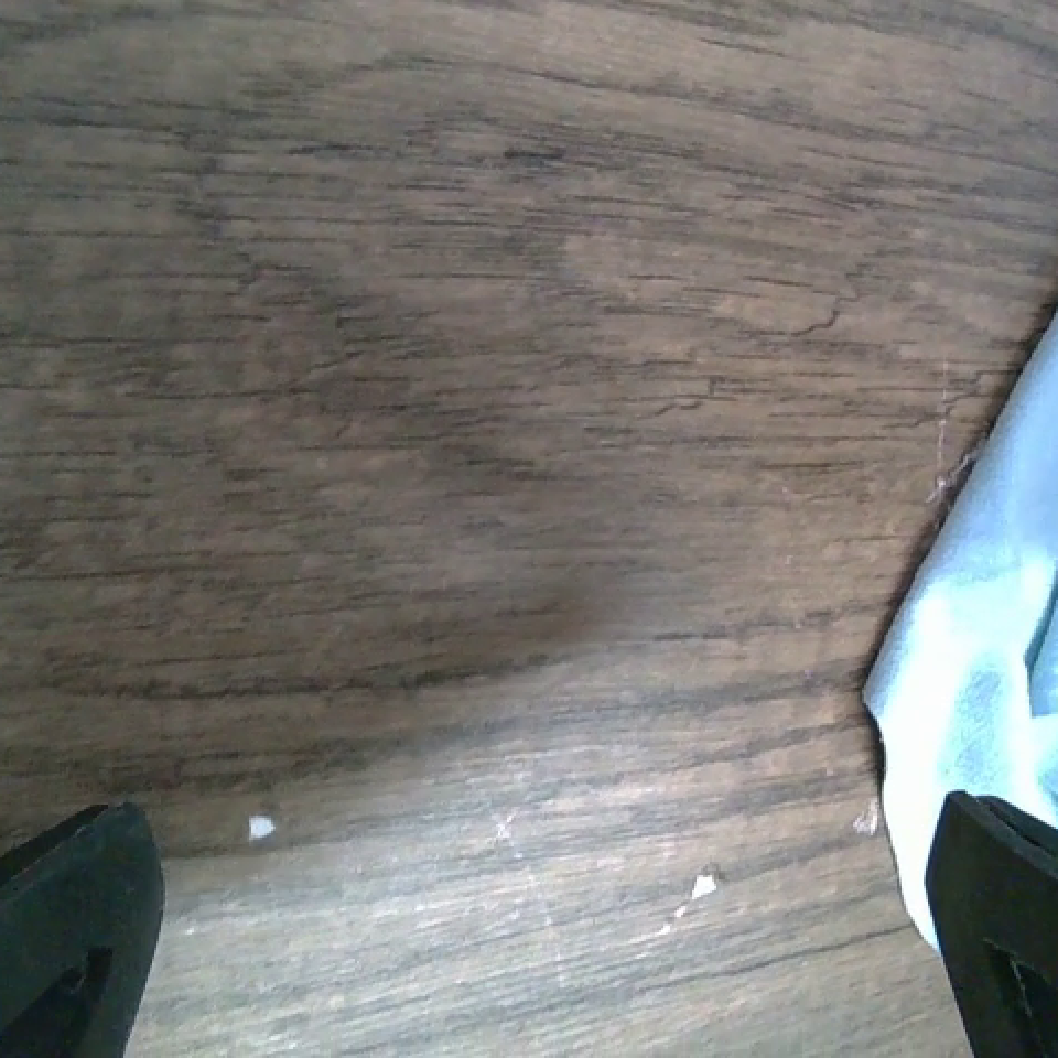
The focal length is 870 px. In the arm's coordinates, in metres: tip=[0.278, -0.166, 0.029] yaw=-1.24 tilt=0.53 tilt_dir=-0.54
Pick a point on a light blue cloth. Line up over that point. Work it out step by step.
Light blue cloth: pixel (1028, 633)
Where the gripper would land: (475, 779)
Offset right in the image ≈ 0.106 m
Offset up in the image ≈ 0.009 m
Image right, in the arm's axes = (cos(yaw), sin(yaw)) = (cos(-1.24), sin(-1.24)) = (0.325, -0.946)
Image up, in the arm's axes = (-sin(yaw), cos(yaw)) = (0.946, 0.325)
Move = offset right × image right + offset up × image up = 0.106 × (0.325, -0.946) + 0.009 × (0.946, 0.325) = (0.043, -0.097) m
Target = tip + move = (0.278, -0.166) + (0.043, -0.097) = (0.321, -0.263) m
Distance to move = √(0.043² + (-0.097)²) = 0.106 m
Already lined up (within 0.02 m)? 0.106 ≥ 0.02, so no
